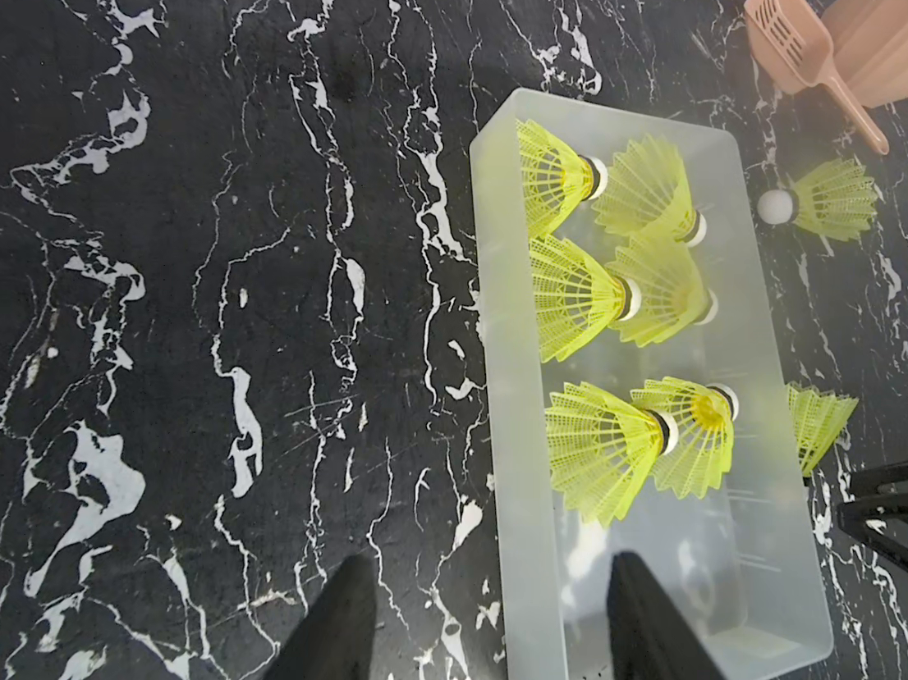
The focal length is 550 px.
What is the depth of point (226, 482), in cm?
23.9
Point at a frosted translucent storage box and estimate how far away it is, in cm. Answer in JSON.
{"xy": [723, 547], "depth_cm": 34.6}
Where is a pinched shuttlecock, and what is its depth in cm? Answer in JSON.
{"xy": [608, 438], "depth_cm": 28.9}
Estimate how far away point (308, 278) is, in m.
0.275
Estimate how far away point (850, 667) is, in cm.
37.2
